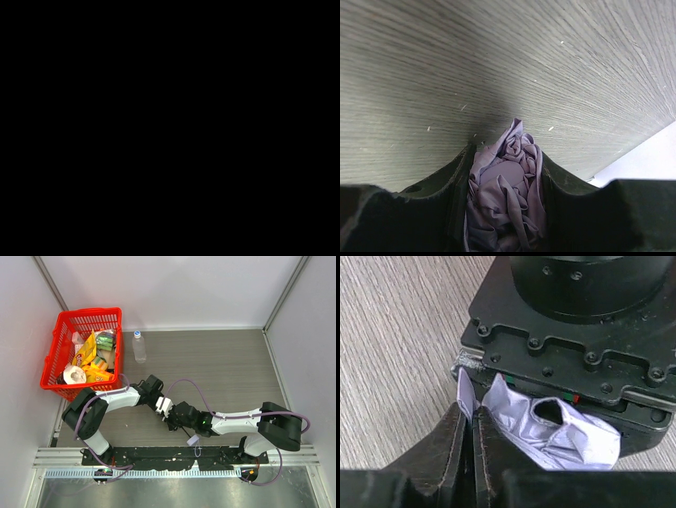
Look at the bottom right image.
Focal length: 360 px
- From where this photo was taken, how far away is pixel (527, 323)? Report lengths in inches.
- Around 5.2 in.
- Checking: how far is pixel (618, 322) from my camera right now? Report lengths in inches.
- That's 4.9 in.
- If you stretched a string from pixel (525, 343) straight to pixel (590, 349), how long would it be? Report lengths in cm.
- roughly 2.4 cm
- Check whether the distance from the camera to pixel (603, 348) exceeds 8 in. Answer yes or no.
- no
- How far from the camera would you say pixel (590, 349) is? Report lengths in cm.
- The depth is 12.3 cm.
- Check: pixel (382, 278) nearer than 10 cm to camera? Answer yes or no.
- no
